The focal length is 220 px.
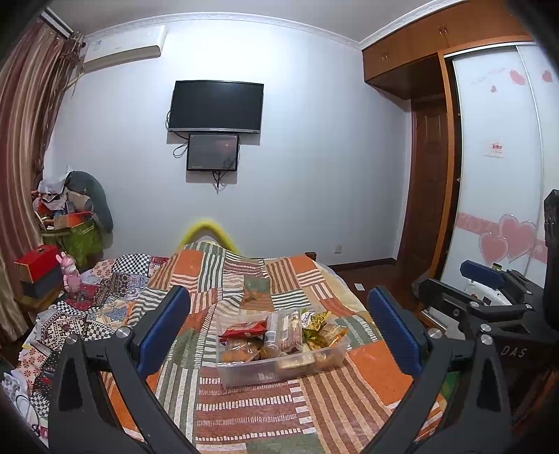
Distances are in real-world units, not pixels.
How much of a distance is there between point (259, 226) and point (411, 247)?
169.0 cm

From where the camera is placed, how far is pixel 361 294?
1.734 meters

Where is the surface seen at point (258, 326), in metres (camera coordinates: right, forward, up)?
(-0.042, 0.384, -0.195)

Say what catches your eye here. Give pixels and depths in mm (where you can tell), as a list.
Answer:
- clear plastic bin [266, 374]
- red bag [245, 328]: 384 mm
- red box [37, 260]
- patchwork bedspread [266, 416]

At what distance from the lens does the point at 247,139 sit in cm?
163.0

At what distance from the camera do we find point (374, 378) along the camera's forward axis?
1.033ft

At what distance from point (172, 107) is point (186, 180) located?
0.615 m

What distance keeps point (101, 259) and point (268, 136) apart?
6.184 feet

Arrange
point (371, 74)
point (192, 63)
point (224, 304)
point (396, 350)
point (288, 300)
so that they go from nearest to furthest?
point (396, 350) → point (224, 304) → point (288, 300) → point (192, 63) → point (371, 74)

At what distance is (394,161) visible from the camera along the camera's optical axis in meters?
2.088

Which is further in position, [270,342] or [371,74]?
[371,74]

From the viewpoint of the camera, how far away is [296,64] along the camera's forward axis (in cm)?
155.4

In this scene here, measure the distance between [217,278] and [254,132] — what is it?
1.218 m

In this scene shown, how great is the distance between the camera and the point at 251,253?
1.881 metres

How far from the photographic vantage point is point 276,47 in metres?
1.460

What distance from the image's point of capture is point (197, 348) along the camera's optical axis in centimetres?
42.0

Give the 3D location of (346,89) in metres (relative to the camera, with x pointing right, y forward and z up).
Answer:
(0.649, 1.739, 1.339)

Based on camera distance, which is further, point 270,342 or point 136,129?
point 136,129
